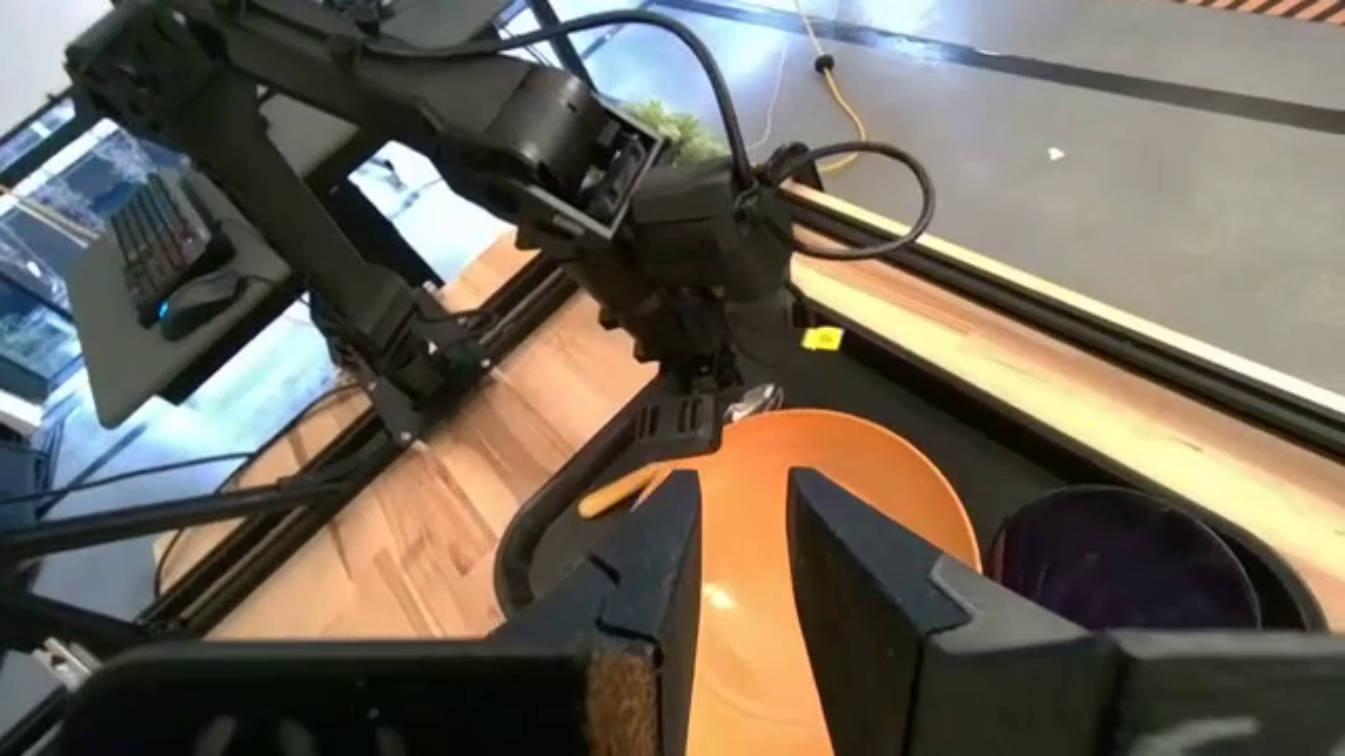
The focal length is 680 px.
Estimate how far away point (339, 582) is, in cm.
63.2
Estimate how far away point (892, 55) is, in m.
2.242
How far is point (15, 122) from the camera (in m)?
2.202
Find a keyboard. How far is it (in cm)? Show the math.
Position in the image: (171, 244)
Endpoints: (123, 274), (196, 211)
Size in the image = √((196 − 123)² + (274 − 211)²) = 96 px
True size ≈ 14.0 cm
Depth = focal length × true size ÷ size in the image = 680 × 14.0 ÷ 96 = 99.2 cm
